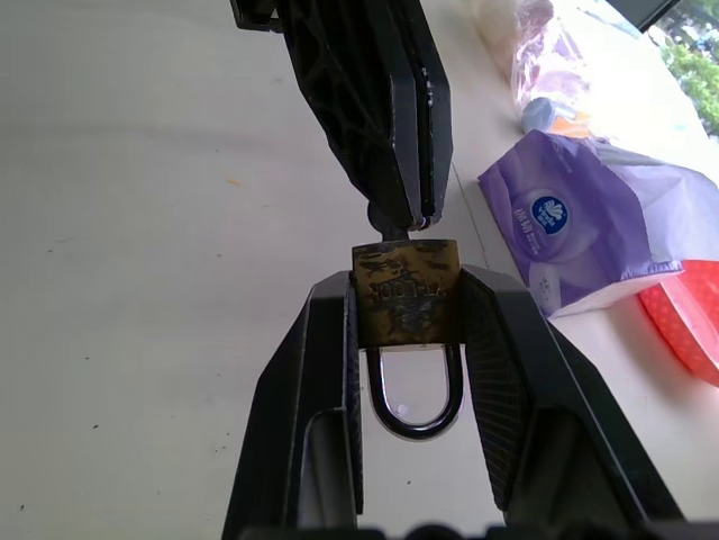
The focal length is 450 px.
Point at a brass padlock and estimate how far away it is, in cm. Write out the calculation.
Pixel: (406, 278)
Endpoints: (404, 240), (411, 345)
Size in pixels = sqrt((411 - 404)^2 + (345 - 240)^2) = 105 px
Physical size: about 2.3 cm
Depth = focal length * physical size / size in pixels = 450 * 2.3 / 105 = 9.9 cm
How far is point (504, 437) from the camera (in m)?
0.068
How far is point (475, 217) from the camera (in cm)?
31.8
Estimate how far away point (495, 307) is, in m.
0.074
